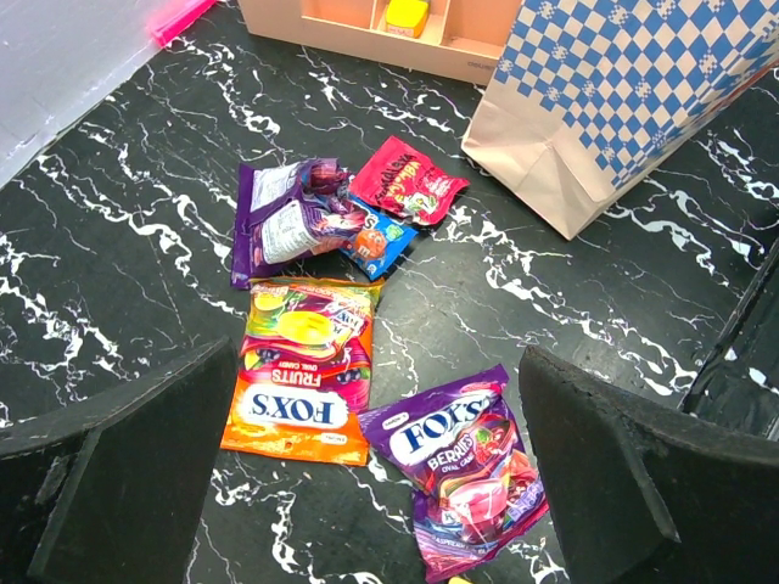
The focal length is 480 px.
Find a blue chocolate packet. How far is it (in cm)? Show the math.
Pixel: (382, 240)
Opposite edges: (350, 257), (384, 214)
Span in the image = sqrt((384 - 350)**2 + (257 - 214)**2) = 55 px
Actual span ~ 5.5 cm
Distance from the camera = focal length * actual span / span in the image = 480 * 5.5 / 55 = 48.0 cm
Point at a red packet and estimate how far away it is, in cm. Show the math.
Pixel: (398, 181)
Opposite edges: (369, 162), (446, 209)
Span in the image = sqrt((446 - 369)**2 + (209 - 162)**2) = 90 px
Actual span ~ 10.1 cm
Distance from the camera = focal length * actual span / span in the image = 480 * 10.1 / 90 = 53.9 cm
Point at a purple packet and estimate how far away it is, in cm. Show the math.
Pixel: (453, 438)
Opposite edges: (430, 389), (490, 559)
Span in the image = sqrt((490 - 430)**2 + (559 - 389)**2) = 180 px
Actual span ~ 14.3 cm
Distance from the camera = focal length * actual span / span in the image = 480 * 14.3 / 180 = 38.1 cm
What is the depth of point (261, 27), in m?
0.576
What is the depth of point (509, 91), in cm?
41.8
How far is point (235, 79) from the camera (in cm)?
56.8
